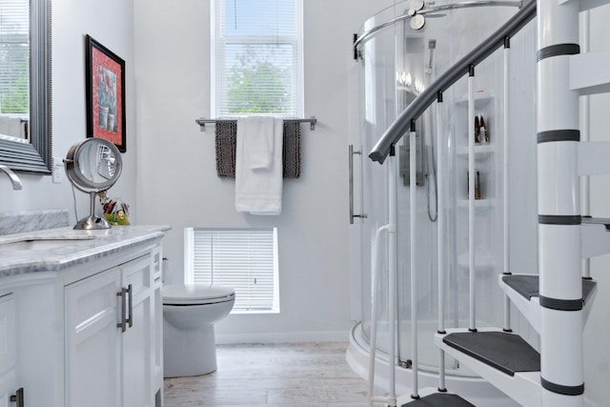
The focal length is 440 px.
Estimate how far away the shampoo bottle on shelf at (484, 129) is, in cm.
227.7
